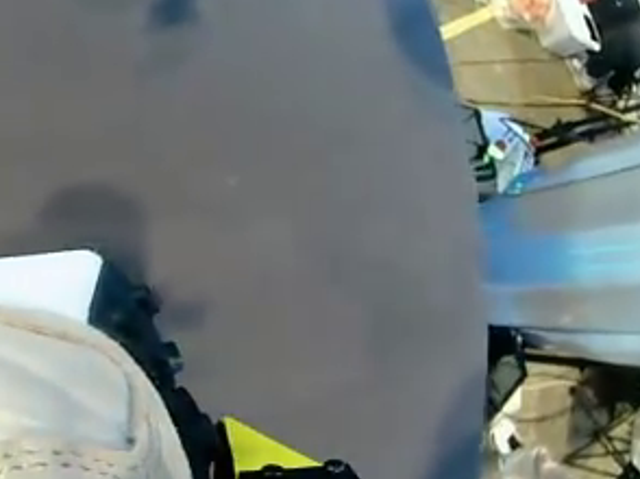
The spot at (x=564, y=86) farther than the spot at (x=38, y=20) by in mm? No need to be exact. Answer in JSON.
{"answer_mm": 1751}

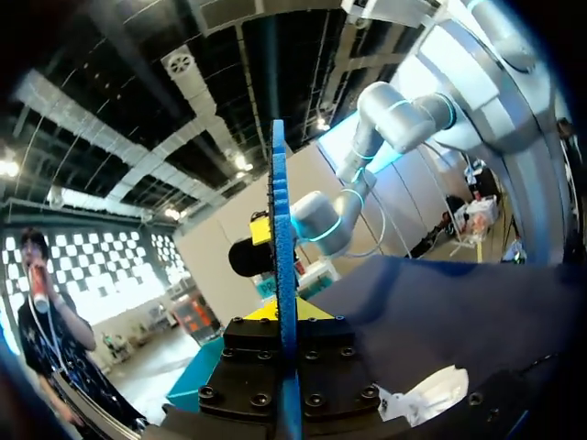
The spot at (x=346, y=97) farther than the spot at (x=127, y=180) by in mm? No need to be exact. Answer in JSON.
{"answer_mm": 1874}

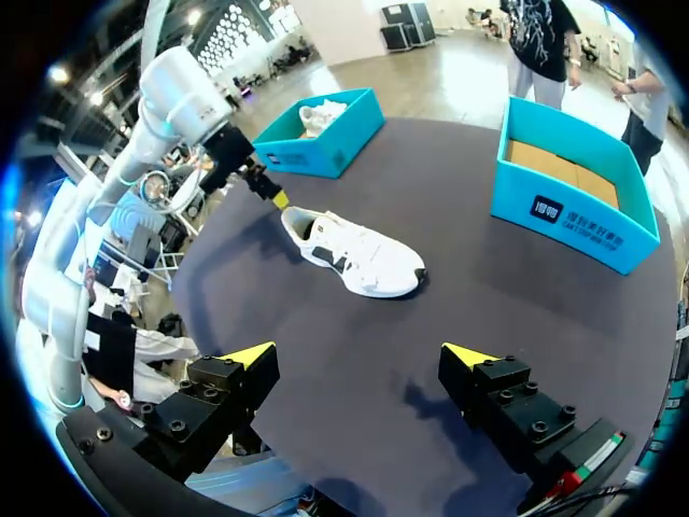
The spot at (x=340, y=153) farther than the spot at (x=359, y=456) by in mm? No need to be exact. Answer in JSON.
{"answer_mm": 281}

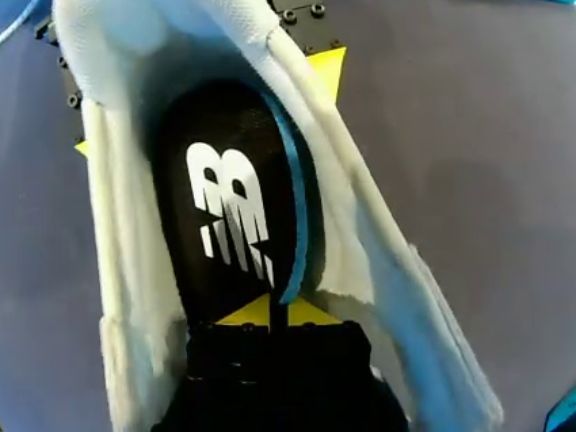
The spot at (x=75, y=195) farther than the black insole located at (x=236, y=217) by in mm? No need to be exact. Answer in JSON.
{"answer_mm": 48}

